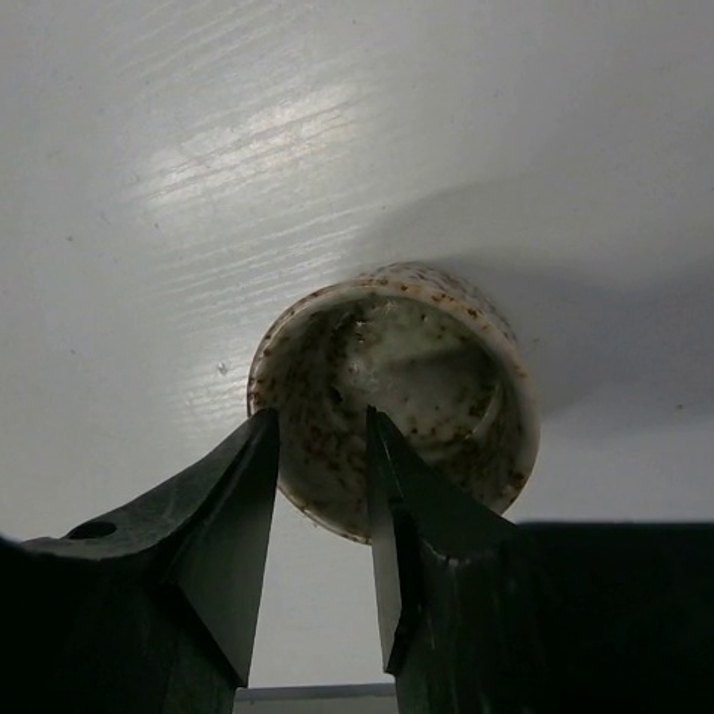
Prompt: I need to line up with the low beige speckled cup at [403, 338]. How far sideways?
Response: Roughly 23mm right for the low beige speckled cup at [403, 338].

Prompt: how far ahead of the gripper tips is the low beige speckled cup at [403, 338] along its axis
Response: The low beige speckled cup at [403, 338] is 28mm ahead.

